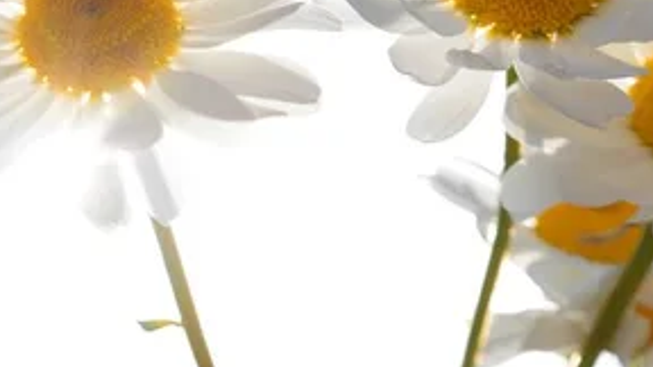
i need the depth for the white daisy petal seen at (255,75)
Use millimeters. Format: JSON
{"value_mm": 265}
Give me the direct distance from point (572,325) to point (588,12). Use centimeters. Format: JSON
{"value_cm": 4.2}
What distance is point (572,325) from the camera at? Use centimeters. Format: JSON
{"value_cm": 29.5}
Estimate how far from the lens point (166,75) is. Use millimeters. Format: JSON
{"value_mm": 267}
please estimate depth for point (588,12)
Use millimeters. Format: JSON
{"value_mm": 274}
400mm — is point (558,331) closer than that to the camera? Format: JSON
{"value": true}
